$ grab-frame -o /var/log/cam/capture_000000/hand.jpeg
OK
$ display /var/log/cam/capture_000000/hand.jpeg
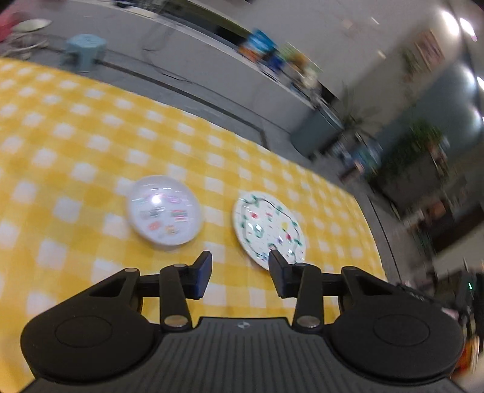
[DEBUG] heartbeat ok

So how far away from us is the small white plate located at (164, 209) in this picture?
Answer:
270 mm.
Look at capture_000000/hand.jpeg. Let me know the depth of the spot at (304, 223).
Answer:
443 mm.
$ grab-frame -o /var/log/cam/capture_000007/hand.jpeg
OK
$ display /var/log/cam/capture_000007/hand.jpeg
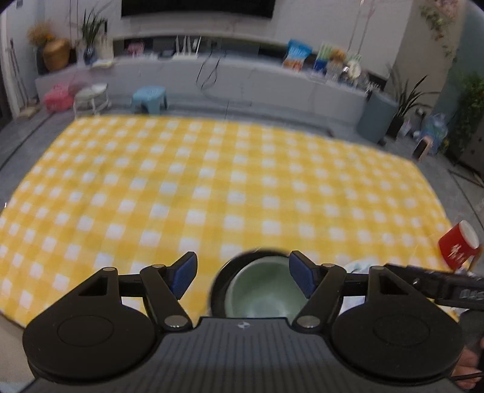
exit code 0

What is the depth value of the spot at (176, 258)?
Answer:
316 mm.
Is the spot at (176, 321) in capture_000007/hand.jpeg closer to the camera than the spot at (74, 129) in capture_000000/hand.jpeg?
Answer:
Yes.
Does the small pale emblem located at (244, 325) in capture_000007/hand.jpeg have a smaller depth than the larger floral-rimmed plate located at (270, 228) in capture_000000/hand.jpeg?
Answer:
Yes.
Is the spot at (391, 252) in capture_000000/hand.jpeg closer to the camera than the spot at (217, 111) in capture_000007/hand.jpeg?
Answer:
No.
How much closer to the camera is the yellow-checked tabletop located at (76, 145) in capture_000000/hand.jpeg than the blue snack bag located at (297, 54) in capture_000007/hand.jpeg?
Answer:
1281 mm.
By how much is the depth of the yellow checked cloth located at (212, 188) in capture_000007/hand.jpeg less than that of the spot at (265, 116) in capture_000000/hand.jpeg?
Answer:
1283 mm.
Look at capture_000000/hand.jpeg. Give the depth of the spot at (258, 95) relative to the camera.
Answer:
1553 mm.
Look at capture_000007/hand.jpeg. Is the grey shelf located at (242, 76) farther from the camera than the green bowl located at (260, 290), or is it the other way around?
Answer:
The grey shelf.
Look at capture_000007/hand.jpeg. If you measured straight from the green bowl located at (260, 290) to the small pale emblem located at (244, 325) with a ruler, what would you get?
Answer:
190 mm.
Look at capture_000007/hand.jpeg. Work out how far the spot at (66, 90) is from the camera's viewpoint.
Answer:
1194 mm.
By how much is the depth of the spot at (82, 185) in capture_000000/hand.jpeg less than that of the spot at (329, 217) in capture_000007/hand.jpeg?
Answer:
195 mm.
